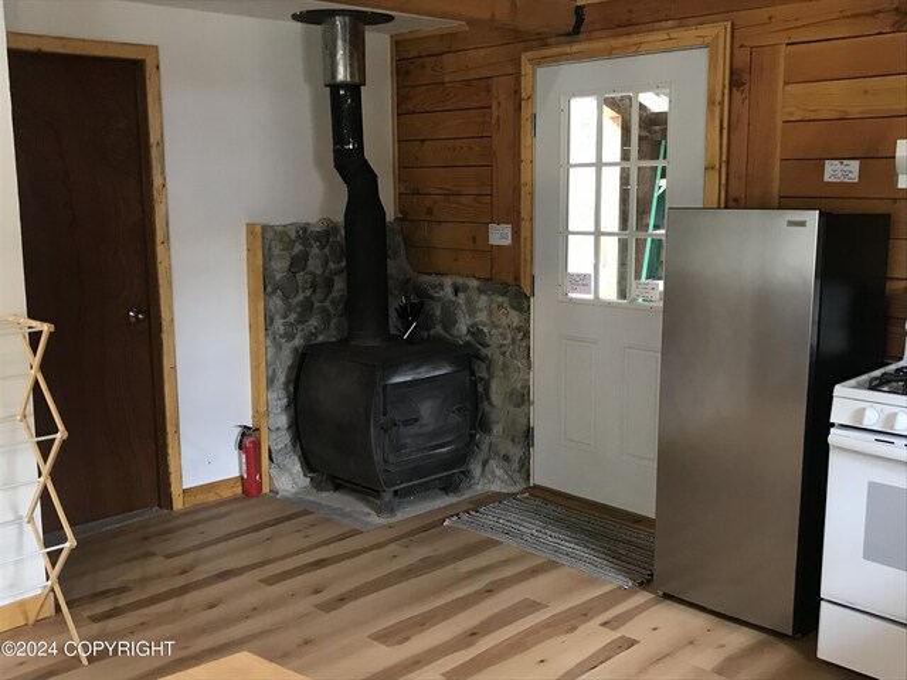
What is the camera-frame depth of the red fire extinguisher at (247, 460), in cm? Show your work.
Edge pixels: (247, 425), (250, 497)
Real span parallel to the image plane ≈ 34.3 cm
Span in pixels = sqrt((250 - 247)^2 + (497 - 425)^2) = 72 px
Focal length ≈ 950 px
Distance = focal length * real span / span in pixels = 950 * 34.3 / 72 = 452.6 cm
